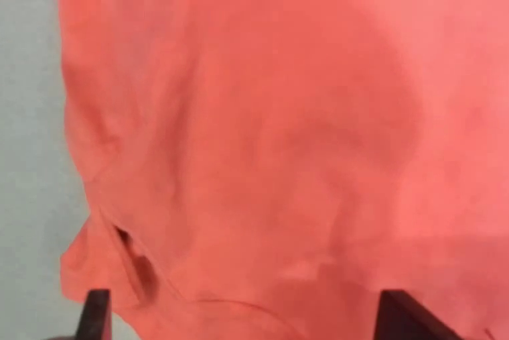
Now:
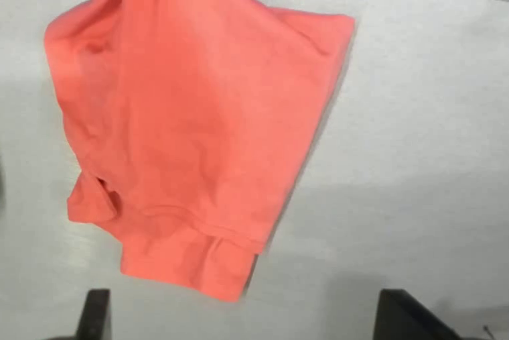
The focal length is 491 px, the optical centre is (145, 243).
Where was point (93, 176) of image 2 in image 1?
[107, 220]
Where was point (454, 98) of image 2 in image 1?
out of view
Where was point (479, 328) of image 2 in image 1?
out of view
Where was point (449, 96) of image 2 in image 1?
out of view
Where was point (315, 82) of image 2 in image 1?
out of view
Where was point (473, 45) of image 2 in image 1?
out of view
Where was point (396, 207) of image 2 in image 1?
out of view
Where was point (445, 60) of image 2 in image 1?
out of view
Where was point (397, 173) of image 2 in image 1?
out of view
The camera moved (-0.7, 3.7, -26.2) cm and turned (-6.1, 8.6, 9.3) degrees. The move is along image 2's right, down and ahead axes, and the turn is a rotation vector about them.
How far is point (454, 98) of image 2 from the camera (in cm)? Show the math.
Same point in image 1: out of view, so can't triangulate
Depth ≈ 41.3 cm
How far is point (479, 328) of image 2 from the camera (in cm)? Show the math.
Same point in image 1: out of view, so can't triangulate
Depth ≈ 50.9 cm
